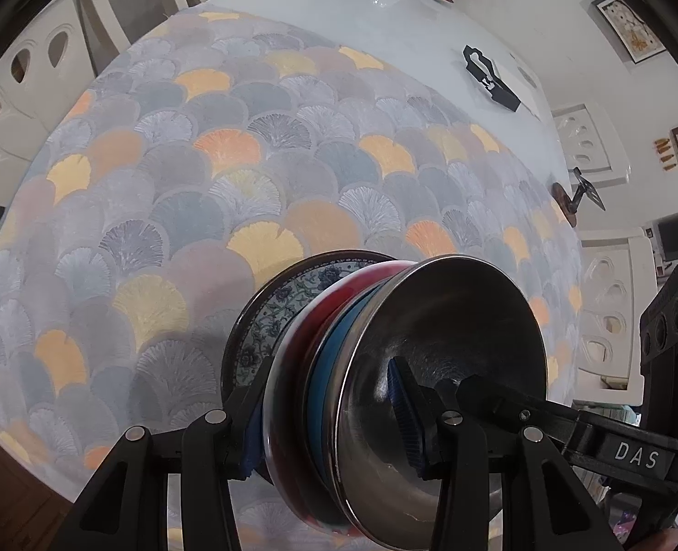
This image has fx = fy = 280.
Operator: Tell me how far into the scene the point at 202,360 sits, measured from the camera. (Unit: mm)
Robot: 163
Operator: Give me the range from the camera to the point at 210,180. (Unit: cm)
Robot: 19
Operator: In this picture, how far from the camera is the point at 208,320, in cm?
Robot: 17
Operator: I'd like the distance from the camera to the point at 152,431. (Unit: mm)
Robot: 139
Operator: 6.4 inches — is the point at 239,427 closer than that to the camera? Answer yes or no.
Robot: yes
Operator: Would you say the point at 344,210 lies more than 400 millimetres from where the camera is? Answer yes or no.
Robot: no
